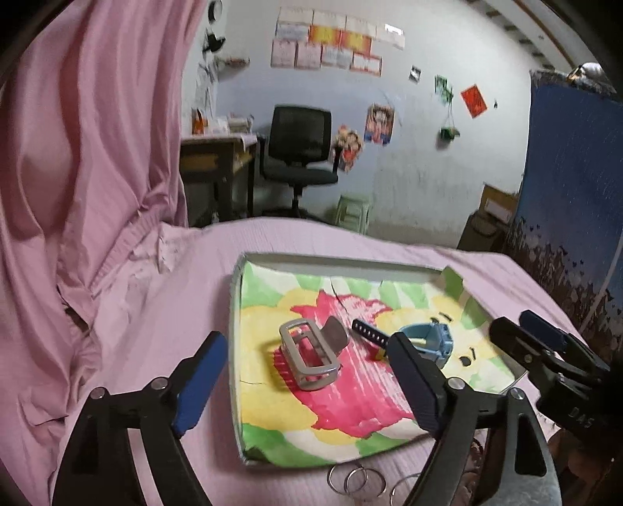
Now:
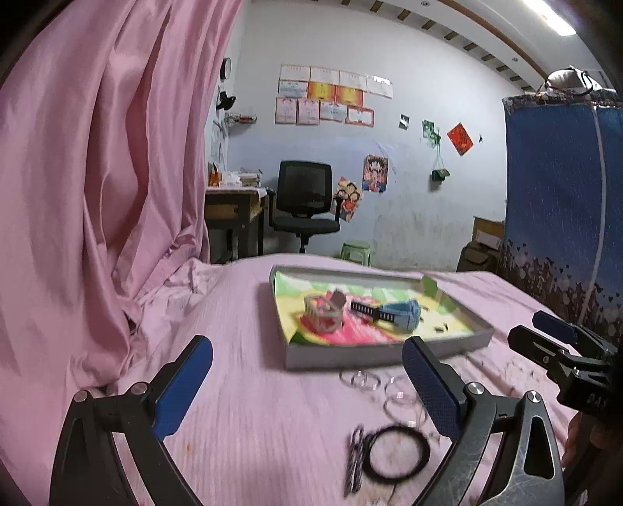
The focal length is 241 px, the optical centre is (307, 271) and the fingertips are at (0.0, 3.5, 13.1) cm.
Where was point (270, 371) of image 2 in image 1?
[223, 476]
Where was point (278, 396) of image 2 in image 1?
out of view
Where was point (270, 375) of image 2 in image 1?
[224, 482]
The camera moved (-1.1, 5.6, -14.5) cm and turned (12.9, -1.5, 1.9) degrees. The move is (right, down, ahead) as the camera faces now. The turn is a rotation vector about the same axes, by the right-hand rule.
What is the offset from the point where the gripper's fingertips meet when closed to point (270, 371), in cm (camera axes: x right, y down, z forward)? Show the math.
Same point in image 1: (223, 476)
Lens distortion: too large to triangulate
Estimated depth ≈ 22.1 cm
Right of the camera ≈ -3.7 cm
Down from the camera ≈ 9.9 cm
From the fingertips = (right, down, depth) − fingertips = (-3.7, 9.9, 22.1) − (0.0, 3.5, 13.1) = (-3.7, 6.4, 9.0) cm
Would closing now pinch that exact spot? no
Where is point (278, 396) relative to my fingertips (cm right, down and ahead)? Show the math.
Same point in image 1: out of view, so can't triangulate
Estimated depth ≈ 19.0 cm
Right of the camera ≈ -2.6 cm
Down from the camera ≈ 11.0 cm
From the fingertips = (right, down, depth) − fingertips = (-2.6, 11.0, 19.0) − (0.0, 3.5, 13.1) = (-2.6, 7.5, 5.9) cm
Would closing now pinch that exact spot? no
